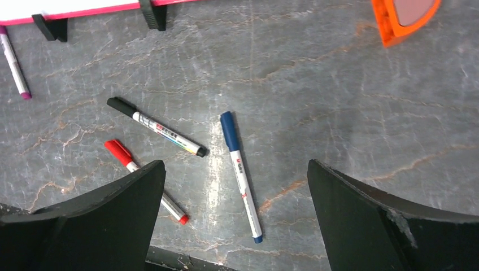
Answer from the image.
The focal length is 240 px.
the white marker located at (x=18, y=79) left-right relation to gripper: left
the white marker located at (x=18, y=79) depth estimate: 34.2 cm
